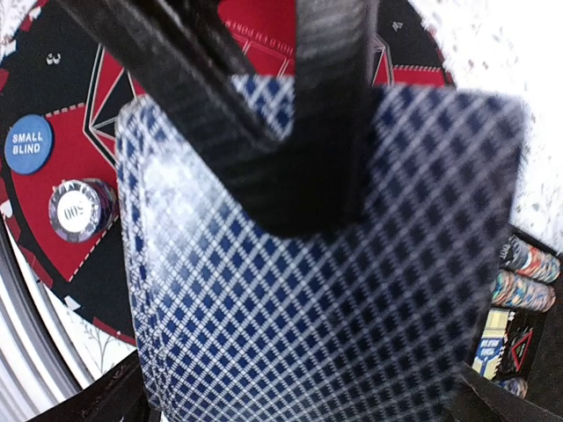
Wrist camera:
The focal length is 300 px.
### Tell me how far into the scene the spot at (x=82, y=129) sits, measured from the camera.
19.1 cm

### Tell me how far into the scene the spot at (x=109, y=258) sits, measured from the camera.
19.4 cm

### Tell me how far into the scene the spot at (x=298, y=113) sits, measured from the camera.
4.5 cm

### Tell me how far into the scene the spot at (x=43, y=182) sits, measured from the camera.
18.0 cm

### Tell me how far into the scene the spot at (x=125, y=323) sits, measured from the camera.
19.4 cm

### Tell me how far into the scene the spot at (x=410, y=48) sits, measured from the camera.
28.4 cm

